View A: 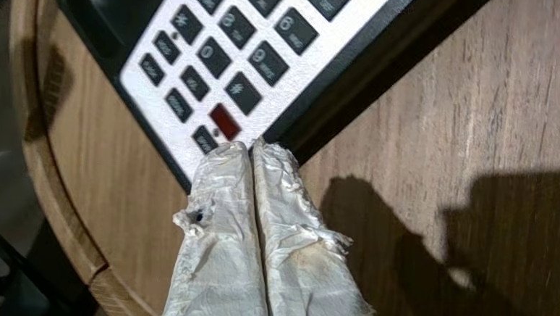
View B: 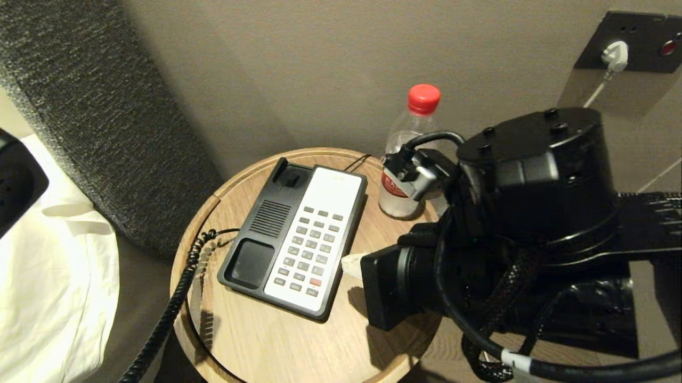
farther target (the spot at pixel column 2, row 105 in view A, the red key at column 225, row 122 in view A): spot at pixel column 2, row 105 in view A
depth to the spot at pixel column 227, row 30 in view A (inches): 7
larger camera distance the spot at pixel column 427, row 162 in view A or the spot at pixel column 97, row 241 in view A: spot at pixel column 97, row 241 in view A
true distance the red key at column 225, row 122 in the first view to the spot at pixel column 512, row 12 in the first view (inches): 4
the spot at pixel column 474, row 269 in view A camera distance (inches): 7
